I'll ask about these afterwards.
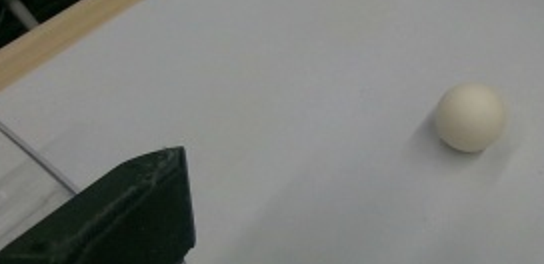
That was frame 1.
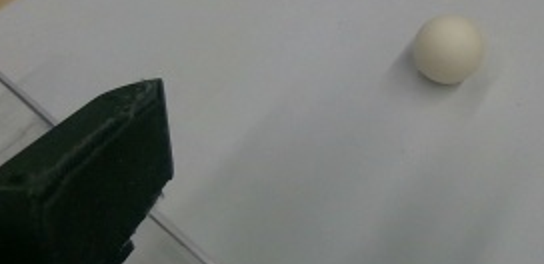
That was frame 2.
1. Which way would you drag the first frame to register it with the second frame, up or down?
Up.
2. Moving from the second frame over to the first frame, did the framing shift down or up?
Up.
